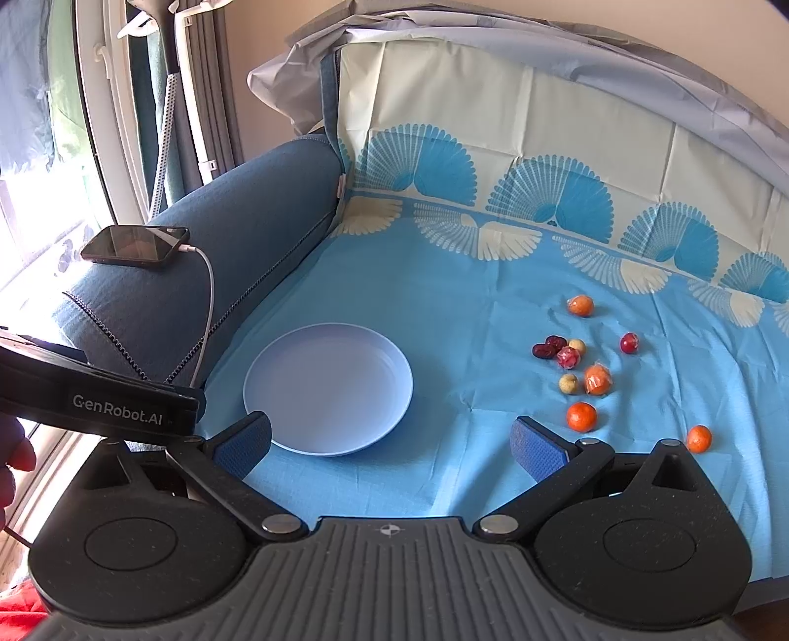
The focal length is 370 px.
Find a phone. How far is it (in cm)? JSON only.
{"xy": [135, 245], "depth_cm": 38.6}
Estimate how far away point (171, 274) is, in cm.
39.1
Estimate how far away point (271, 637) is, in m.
0.032
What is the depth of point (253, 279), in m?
0.534
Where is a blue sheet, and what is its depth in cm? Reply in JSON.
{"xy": [467, 321], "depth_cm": 54.3}
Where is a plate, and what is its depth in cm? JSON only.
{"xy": [333, 388], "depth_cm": 44.2}
